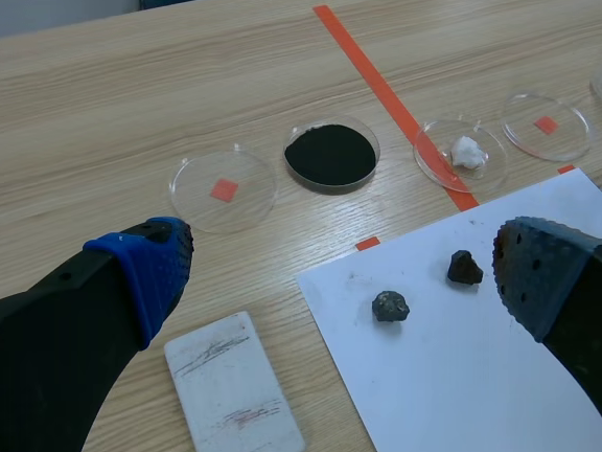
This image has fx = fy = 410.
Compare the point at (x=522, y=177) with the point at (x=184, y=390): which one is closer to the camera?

The point at (x=184, y=390).

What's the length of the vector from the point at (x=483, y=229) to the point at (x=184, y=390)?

0.266m.

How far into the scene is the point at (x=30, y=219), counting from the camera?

0.337m.

